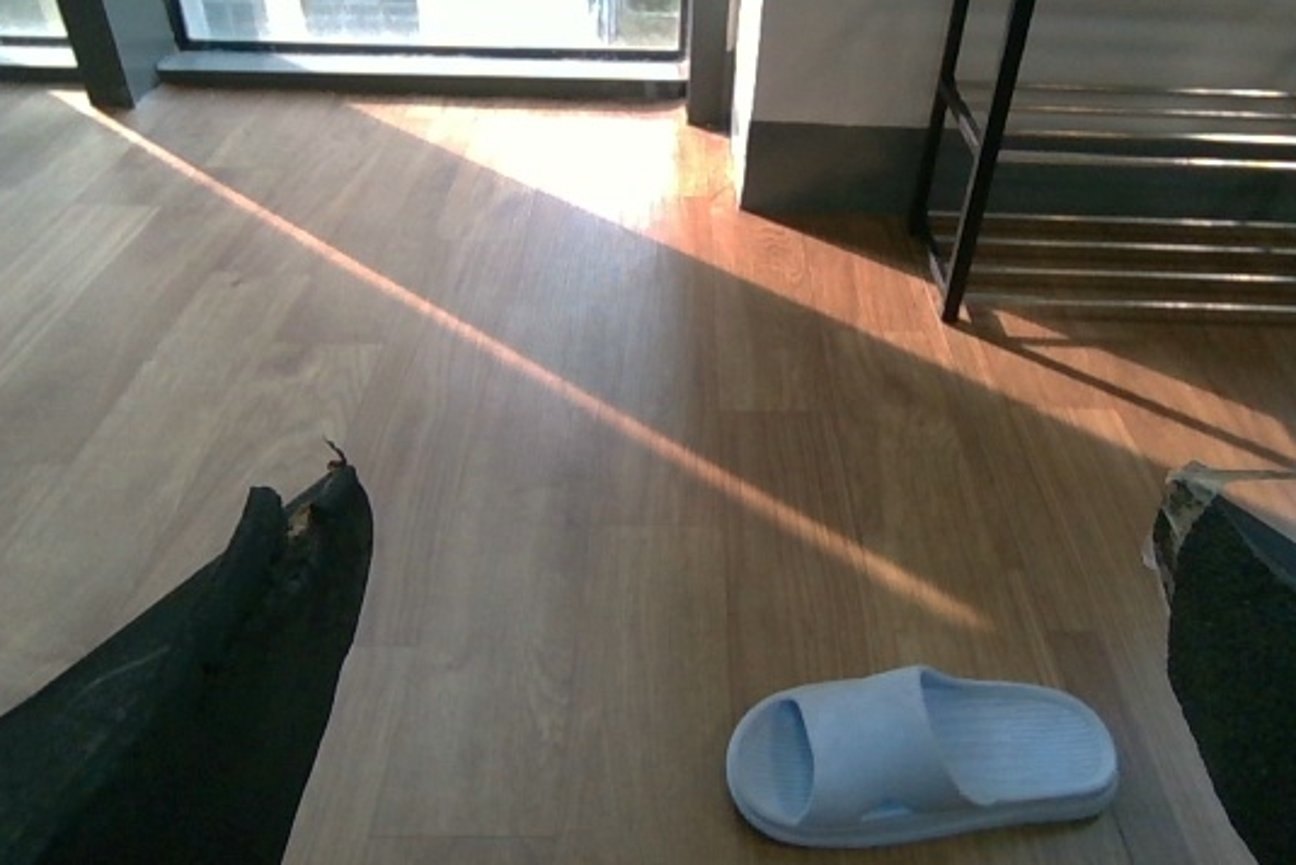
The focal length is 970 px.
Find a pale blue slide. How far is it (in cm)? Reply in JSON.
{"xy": [914, 754], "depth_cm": 55.9}
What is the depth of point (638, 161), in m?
1.33
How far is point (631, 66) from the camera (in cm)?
156.6
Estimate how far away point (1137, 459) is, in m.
0.82
